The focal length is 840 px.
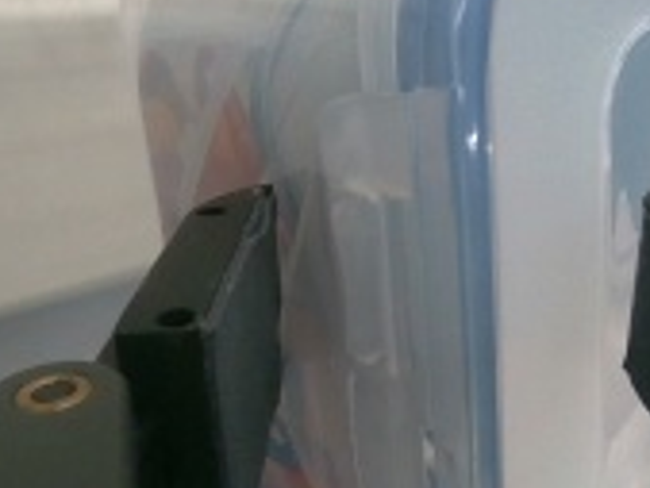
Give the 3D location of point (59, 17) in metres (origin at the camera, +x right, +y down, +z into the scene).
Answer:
(-0.119, -0.103, 0.396)

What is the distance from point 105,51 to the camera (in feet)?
1.31

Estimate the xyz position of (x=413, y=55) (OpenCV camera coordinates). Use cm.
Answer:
(1.0, -2.0, 8.8)

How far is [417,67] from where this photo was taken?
88 mm

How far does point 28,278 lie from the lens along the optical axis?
1.053 feet

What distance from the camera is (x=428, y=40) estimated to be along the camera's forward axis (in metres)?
0.09

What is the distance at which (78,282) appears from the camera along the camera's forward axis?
33.0 cm

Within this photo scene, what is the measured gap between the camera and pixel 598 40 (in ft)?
0.34

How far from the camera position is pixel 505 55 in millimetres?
91

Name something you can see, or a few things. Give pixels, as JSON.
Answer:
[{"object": "container", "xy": [586, 63]}]

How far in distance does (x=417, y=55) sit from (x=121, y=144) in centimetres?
30.3

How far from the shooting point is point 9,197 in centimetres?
33.5

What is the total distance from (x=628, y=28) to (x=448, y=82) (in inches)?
1.44
